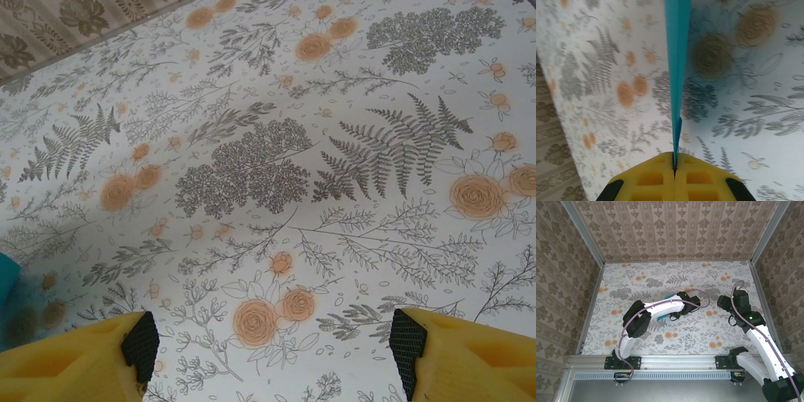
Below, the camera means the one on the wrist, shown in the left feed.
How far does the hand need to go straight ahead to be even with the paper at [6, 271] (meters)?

about 0.216 meters

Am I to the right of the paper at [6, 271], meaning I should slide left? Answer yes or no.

yes

